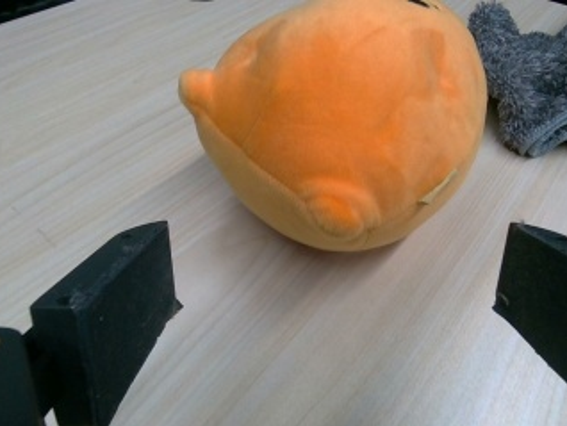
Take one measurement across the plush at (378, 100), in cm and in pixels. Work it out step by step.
Physical size ≈ 12.0 cm
Edge pixels: (236, 192), (473, 40)
Apparent size = √((473 - 236)² + (192 - 40)²) = 282 px
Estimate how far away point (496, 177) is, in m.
0.249
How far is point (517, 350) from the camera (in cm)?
17.7
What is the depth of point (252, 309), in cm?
18.7
